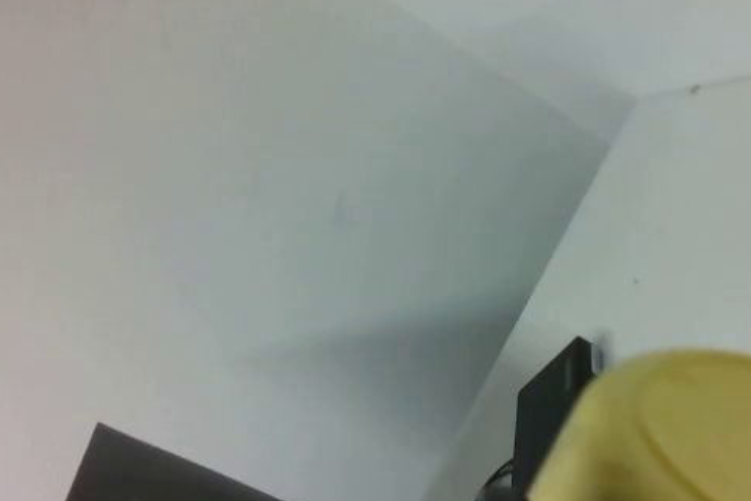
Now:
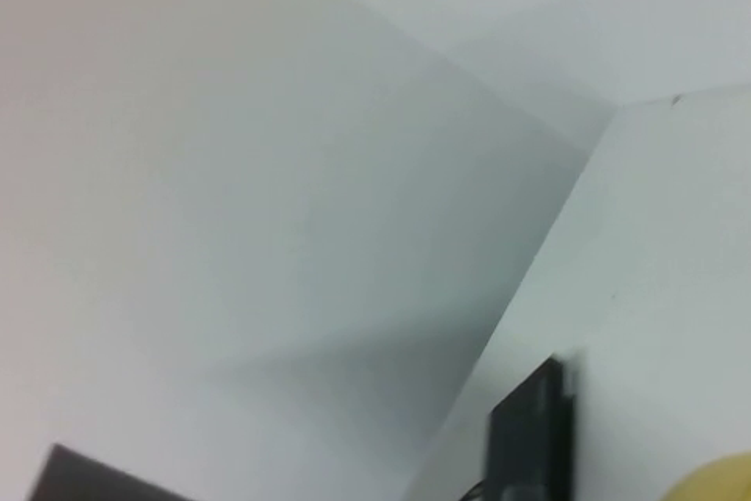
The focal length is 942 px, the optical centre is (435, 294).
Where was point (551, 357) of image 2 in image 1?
[577, 338]
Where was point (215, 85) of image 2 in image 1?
[249, 80]
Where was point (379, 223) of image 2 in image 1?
[409, 211]
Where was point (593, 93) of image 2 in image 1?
[616, 80]
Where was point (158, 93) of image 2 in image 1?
[196, 88]
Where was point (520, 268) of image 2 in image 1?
[547, 253]
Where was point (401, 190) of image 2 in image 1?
[429, 178]
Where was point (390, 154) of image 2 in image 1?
[418, 143]
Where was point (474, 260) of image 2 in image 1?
[502, 246]
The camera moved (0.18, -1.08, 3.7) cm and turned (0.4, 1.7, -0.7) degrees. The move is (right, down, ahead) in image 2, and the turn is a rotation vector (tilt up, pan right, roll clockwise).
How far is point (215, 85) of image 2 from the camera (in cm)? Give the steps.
Match in image 1: (249, 80)
Lens distortion: small
Corrected for the turn = (249, 80) rotated by (-0.4, -1.7, 0.7) degrees = (223, 83)
Parallax in x = 223 − 215 = 8 px, too small to triangulate
Depth ≈ 118.8 cm
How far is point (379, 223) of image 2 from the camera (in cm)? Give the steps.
Match in image 1: (409, 211)
Lens distortion: small
Corrected for the turn = (409, 211) rotated by (-0.4, -1.7, 0.7) degrees = (382, 217)
Parallax in y = 217 − 223 = -6 px, too small to triangulate
Depth ≈ 130.0 cm
